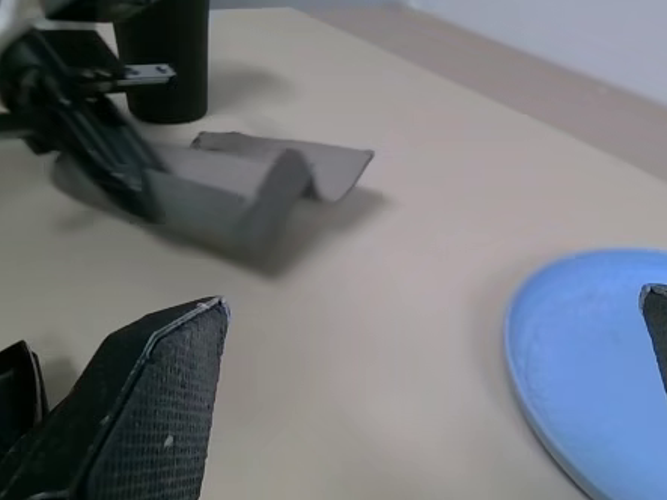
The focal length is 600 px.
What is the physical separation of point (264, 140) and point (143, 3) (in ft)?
0.40

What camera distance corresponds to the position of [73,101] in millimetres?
321

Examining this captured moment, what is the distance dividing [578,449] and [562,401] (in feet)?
0.09

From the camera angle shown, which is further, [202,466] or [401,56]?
[401,56]

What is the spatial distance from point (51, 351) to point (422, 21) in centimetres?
73.9

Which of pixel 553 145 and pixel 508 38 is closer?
pixel 553 145

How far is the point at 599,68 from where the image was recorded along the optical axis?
69.8 centimetres

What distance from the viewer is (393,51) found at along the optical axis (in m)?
0.73

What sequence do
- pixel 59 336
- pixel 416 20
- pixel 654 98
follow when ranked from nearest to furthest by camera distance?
pixel 59 336
pixel 654 98
pixel 416 20

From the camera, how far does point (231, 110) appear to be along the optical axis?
51.8 centimetres

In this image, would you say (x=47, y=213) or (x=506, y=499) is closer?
(x=506, y=499)

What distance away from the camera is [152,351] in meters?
0.07

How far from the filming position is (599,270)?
32.3cm

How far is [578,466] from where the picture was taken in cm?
21.4

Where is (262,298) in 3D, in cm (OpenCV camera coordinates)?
(-3.6, 2.5, 30.9)

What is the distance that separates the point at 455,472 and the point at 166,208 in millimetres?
198

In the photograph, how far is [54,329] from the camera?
0.921 feet

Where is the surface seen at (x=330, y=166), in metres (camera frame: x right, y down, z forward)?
(-0.001, -0.051, 0.368)

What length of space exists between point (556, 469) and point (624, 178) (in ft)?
1.08

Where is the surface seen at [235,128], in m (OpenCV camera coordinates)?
(-0.077, -0.097, 0.489)

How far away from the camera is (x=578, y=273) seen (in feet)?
1.04

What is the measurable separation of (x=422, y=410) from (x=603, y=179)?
12.38 inches

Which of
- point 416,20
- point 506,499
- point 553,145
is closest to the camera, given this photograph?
point 506,499
